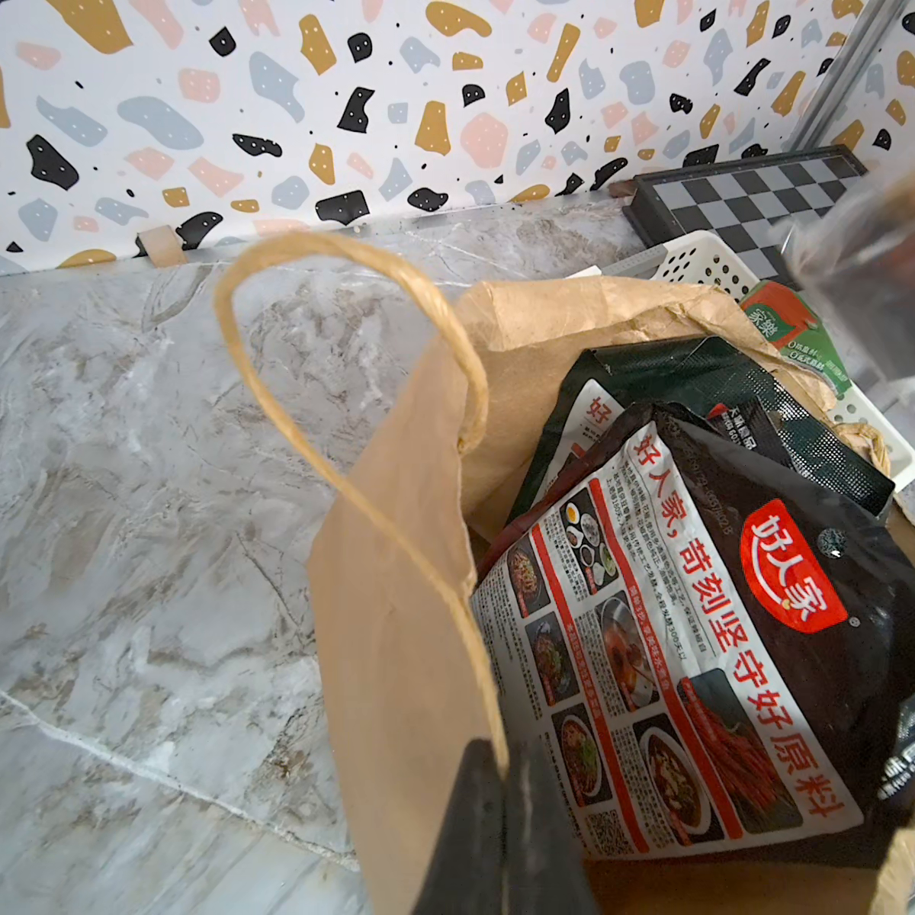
Prompt: Under 0.1 m from my fingertips to the black packet at pixel (694, 373)?
[1] Yes
[2] No
Response: [2] No

